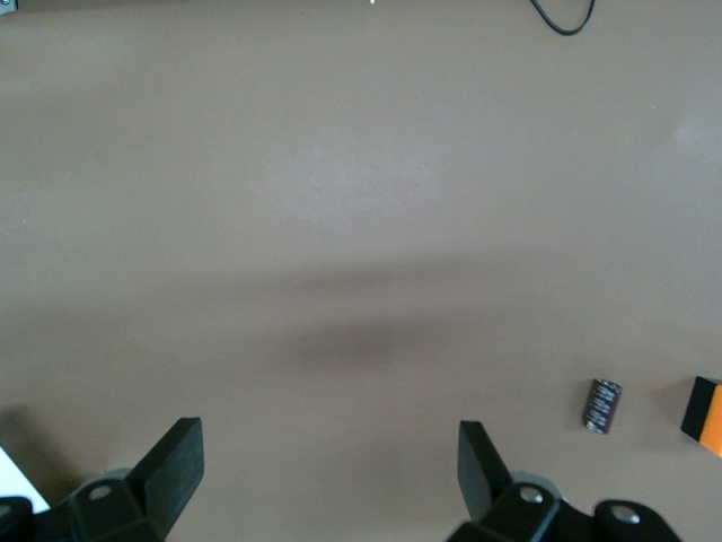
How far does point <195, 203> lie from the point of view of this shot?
52.3 centimetres from the camera.
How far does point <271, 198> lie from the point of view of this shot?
52.3 centimetres from the camera.
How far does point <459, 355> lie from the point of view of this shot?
55.0 centimetres from the camera.
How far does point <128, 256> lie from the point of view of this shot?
53.0 centimetres from the camera.
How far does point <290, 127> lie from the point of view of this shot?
51.2 centimetres from the camera.
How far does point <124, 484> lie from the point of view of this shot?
10.9 centimetres from the camera.
